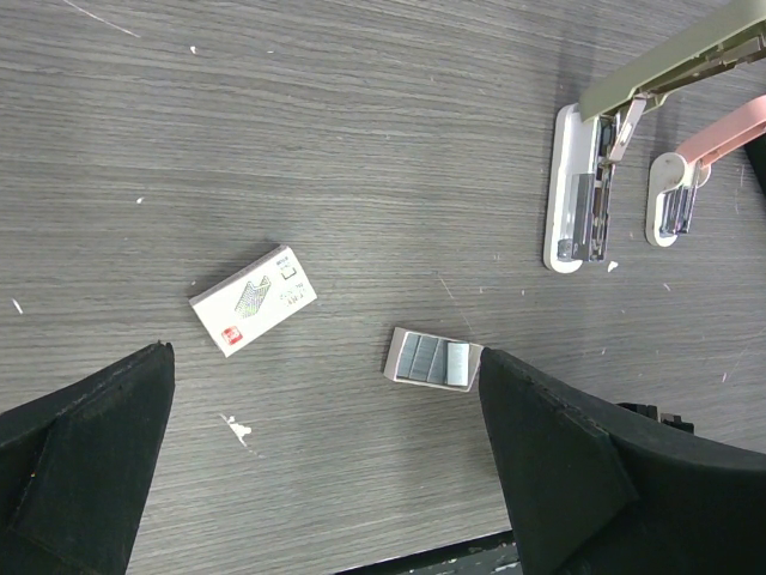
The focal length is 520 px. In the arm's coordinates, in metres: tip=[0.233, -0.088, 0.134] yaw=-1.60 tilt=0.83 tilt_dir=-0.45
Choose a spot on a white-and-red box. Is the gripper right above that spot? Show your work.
White-and-red box: at (250, 302)
Where the gripper would land: (237, 301)
Offset right in the picture ≈ 0.007 m
Offset up in the picture ≈ -0.001 m
Picture right, in the arm's axes = (cos(yaw), sin(yaw)) = (cos(-1.60), sin(-1.60)) = (-0.029, -1.000)
Picture up, in the arm's axes = (-sin(yaw), cos(yaw)) = (1.000, -0.029)
Move = offset right × picture right + offset up × picture up = 0.007 × (-0.029, -1.000) + (-0.001) × (1.000, -0.029) = (-0.001, -0.007) m
Target = tip + move = (0.233, -0.088) + (-0.001, -0.007) = (0.232, -0.095) m
Length of the move = √((-0.001)² + (-0.007)²) = 0.007 m
Lined up (within 0.02 m)? 0.007 < 0.02, so yes
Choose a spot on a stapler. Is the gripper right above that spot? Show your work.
Stapler: at (681, 168)
Where the gripper would land: (237, 301)
Offset right in the picture ≈ 0.299 m
Offset up in the picture ≈ 0.074 m
Picture right, in the arm's axes = (cos(yaw), sin(yaw)) = (cos(-1.60), sin(-1.60)) = (-0.029, -1.000)
Picture up, in the arm's axes = (-sin(yaw), cos(yaw)) = (1.000, -0.029)
Move = offset right × picture right + offset up × picture up = 0.299 × (-0.029, -1.000) + 0.074 × (1.000, -0.029) = (0.065, -0.301) m
Target = tip + move = (0.233, -0.088) + (0.065, -0.301) = (0.298, -0.389) m
Length of the move = √(0.065² + (-0.301)²) = 0.308 m
Lined up (within 0.02 m)? 0.308 ≥ 0.02, so no
